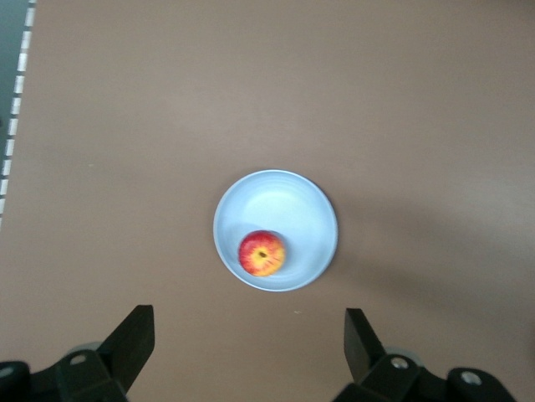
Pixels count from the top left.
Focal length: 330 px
The sideways and vertical offset from the gripper's axis to the blue plate at (288,210) is 4.0 centimetres to the right and 1.9 centimetres up.
To be level with the blue plate at (288,210), the gripper must still advance 37.7 centimetres.
